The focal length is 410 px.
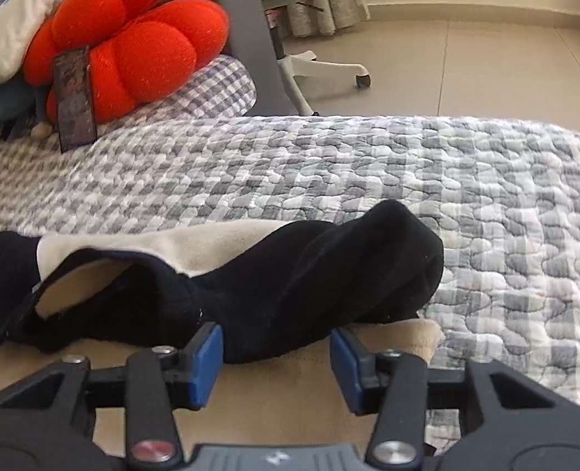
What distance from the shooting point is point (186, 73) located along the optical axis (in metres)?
0.61

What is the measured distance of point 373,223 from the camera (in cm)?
17.2

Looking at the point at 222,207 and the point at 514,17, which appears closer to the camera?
the point at 222,207

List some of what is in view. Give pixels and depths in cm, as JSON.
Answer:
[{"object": "red cushion", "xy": [138, 38], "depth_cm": 56.9}, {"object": "phone", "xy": [74, 99], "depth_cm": 55.1}]

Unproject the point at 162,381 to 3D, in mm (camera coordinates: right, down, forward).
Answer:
(-27, 31, 80)

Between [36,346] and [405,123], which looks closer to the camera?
[36,346]

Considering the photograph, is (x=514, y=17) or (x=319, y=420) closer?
(x=319, y=420)

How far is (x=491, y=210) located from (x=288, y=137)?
22.2 centimetres

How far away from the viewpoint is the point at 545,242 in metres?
0.25

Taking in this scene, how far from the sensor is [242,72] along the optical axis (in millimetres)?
804

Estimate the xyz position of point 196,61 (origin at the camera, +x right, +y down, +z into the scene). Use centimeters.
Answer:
(-15.2, -28.6, 61.8)

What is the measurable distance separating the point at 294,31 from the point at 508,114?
1268mm

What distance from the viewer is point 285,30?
2.00 meters

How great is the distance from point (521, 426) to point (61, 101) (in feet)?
2.25

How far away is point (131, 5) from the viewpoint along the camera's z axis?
600 mm

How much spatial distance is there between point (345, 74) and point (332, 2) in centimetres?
74.7

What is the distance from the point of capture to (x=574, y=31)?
1.57m

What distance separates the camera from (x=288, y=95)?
4.167ft
